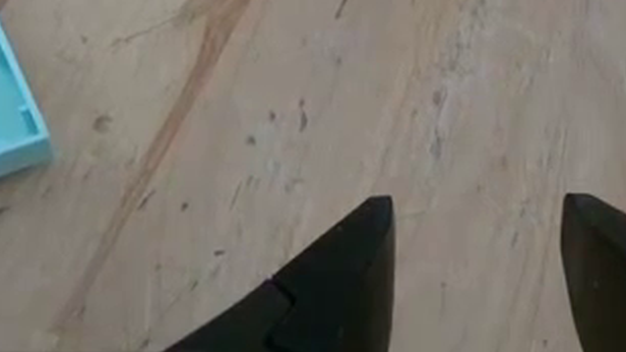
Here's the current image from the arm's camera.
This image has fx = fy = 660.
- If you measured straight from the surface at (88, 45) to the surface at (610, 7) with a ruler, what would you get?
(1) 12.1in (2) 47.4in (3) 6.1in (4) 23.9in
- (3)
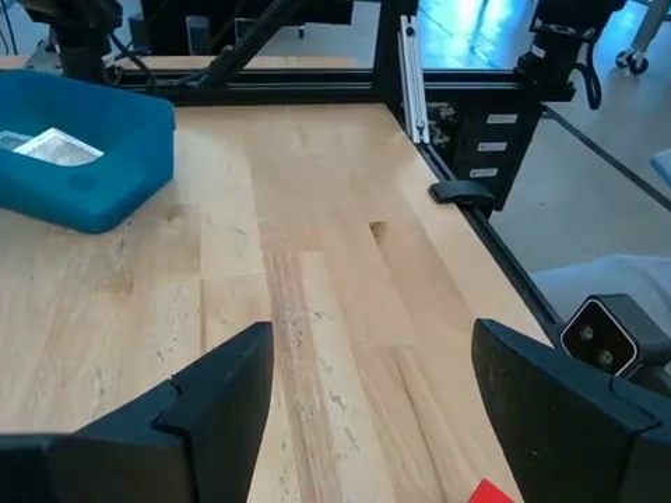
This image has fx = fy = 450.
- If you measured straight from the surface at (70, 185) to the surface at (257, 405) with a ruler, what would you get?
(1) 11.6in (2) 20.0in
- (1)
